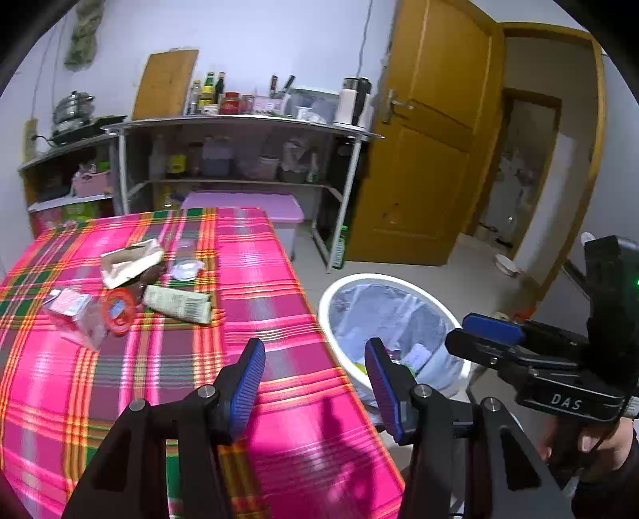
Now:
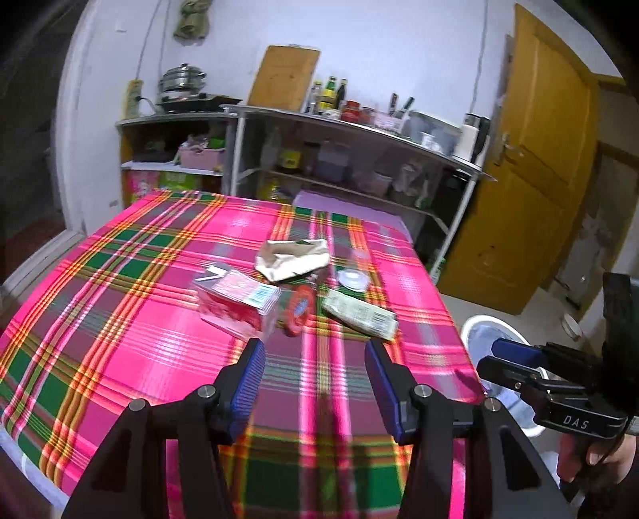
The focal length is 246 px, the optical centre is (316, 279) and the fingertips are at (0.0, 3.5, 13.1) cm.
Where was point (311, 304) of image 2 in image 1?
[132, 302]
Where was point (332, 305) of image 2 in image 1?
[151, 299]
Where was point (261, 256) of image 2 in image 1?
[105, 270]
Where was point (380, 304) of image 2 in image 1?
[208, 288]
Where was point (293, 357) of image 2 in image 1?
[118, 355]
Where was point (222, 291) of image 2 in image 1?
[55, 308]
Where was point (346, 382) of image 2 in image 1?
[158, 371]
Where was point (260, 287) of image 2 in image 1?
[79, 298]
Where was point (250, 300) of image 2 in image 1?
[69, 310]
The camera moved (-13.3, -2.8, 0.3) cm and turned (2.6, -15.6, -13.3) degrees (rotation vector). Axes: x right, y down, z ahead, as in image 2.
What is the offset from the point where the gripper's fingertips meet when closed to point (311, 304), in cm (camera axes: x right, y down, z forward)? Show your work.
In image 1: (132, 302)
Lens distortion: too large to triangulate
Depth by eye ≈ 25.2 cm
Right of the camera = (x - centre x) × depth / focal length = (311 - 316) × 25.2 / 246 = -0.5 cm
Down from the camera = (y - centre y) × depth / focal length = (304 - 279) × 25.2 / 246 = 2.6 cm
From the fingertips = (right, down, depth) - fingertips = (-0.5, 2.6, 25.2) - (0.0, 3.5, 13.1) = (-0.5, -0.9, 12.1) cm
If I closed now, would that point be between the fingertips? no
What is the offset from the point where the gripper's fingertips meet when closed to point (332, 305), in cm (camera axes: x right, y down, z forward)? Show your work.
In image 1: (151, 299)
Lens distortion: too large to triangulate
Depth by eye ≈ 25.9 cm
Right of the camera = (x - centre x) × depth / focal length = (332 - 316) × 25.9 / 246 = 1.7 cm
Down from the camera = (y - centre y) × depth / focal length = (305 - 279) × 25.9 / 246 = 2.7 cm
From the fingertips = (right, down, depth) - fingertips = (1.7, 2.7, 25.9) - (0.0, 3.5, 13.1) = (1.7, -0.8, 12.8) cm
If I closed now, would that point be between the fingertips? no
